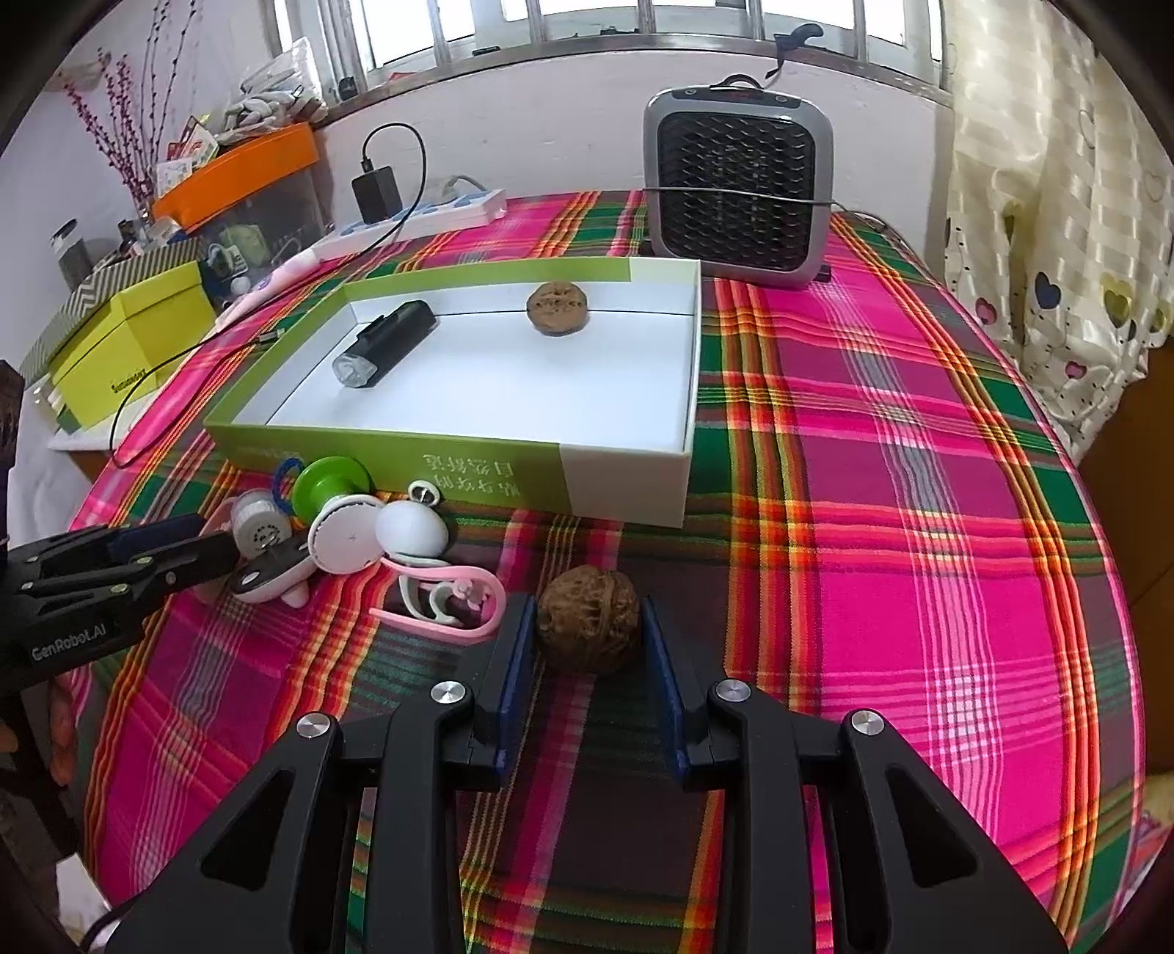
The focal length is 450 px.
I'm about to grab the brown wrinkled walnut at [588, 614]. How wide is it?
2.5 cm
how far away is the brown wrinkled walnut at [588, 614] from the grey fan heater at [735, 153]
25.1 cm
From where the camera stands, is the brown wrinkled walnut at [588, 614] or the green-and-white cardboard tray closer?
The brown wrinkled walnut
